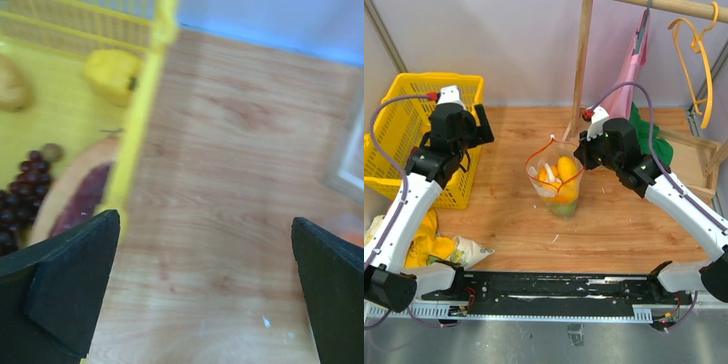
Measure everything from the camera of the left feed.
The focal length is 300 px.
- I wonder which is closer to the gripper fingertips, the yellow basket at (141,129) or the yellow pepper at (114,74).
= yellow basket
